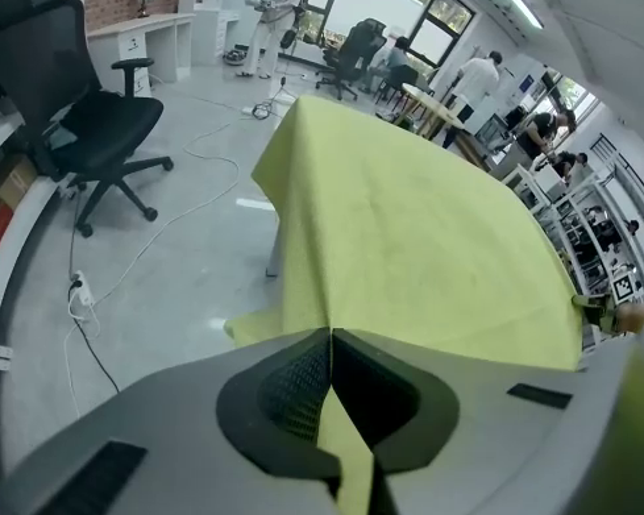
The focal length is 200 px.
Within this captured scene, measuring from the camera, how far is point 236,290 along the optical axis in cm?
99.4

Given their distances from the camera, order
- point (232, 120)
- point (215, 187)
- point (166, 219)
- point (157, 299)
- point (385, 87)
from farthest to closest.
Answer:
point (385, 87)
point (232, 120)
point (215, 187)
point (166, 219)
point (157, 299)

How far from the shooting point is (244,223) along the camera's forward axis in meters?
1.166

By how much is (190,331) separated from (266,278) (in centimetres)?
46.1

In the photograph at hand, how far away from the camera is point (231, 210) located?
1172 mm

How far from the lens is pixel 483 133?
3.847 m

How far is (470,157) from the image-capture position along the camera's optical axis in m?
3.357

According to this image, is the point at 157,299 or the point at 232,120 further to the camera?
the point at 232,120

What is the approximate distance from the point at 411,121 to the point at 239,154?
106.57 inches

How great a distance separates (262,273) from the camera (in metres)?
1.075

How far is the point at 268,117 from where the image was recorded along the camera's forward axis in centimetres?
172.8

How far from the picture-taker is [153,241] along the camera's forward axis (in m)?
0.936

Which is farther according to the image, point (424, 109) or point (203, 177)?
point (424, 109)

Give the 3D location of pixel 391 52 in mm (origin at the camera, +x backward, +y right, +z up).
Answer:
(-2280, 1177, 3485)

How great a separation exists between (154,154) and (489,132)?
671.7cm

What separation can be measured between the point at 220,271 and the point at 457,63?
5990 millimetres

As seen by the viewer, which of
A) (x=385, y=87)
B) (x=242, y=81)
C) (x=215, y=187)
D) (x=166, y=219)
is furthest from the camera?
(x=385, y=87)

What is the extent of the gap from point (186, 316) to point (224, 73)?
10.394 ft

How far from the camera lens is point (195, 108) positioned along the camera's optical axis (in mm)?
1491

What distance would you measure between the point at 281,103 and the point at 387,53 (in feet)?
8.220

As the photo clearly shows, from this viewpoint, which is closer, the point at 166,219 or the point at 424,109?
the point at 166,219

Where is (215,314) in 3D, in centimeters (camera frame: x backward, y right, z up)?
(-91.4, -51.7, -28.3)

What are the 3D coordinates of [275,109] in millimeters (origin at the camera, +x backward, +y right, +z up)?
(-1842, -527, 1613)
